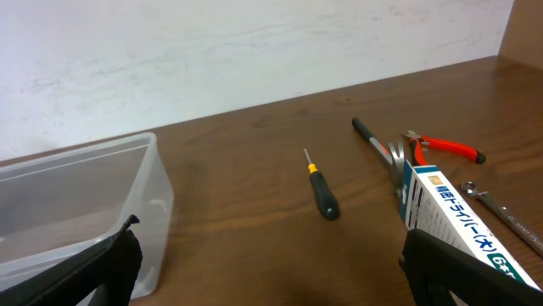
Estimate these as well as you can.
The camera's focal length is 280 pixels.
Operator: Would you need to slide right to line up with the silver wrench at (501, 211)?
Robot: yes
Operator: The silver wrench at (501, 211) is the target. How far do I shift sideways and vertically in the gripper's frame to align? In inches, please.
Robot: right 9.1; down 3.8
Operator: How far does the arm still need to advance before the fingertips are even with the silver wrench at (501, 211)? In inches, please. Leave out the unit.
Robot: 6.1
